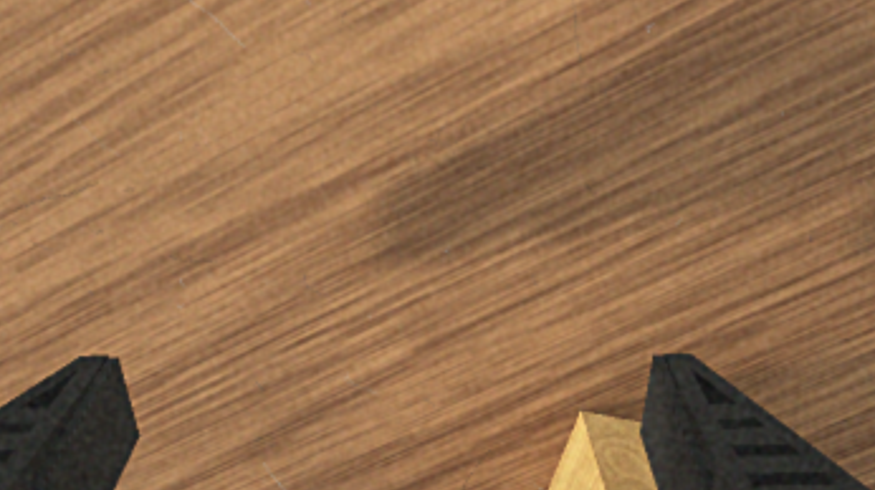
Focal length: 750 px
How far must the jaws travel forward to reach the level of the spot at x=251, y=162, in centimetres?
Roughly 3.6 centimetres.
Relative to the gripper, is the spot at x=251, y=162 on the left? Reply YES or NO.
YES
